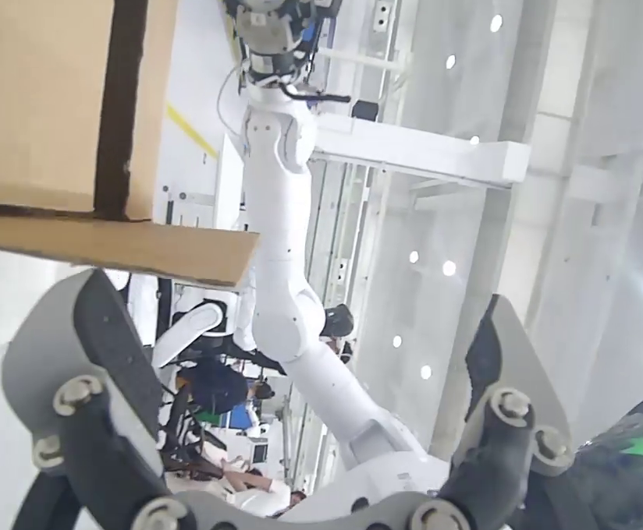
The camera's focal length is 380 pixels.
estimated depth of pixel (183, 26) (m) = 2.8
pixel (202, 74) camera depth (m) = 3.6
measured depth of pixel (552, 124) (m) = 5.0
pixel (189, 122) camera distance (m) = 3.4
